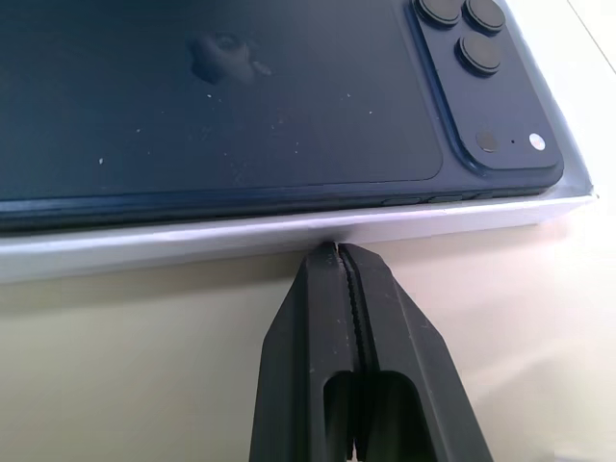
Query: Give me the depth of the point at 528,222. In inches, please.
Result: Maybe 5.2 in.
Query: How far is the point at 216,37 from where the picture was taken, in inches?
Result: The point at 216,37 sits about 3.6 in away.
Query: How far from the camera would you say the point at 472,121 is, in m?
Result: That's 0.108 m.
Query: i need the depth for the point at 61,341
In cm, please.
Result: Around 8.1 cm.
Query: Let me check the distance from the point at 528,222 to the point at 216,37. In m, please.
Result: Roughly 0.117 m.
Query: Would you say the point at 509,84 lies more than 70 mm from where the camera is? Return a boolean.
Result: true
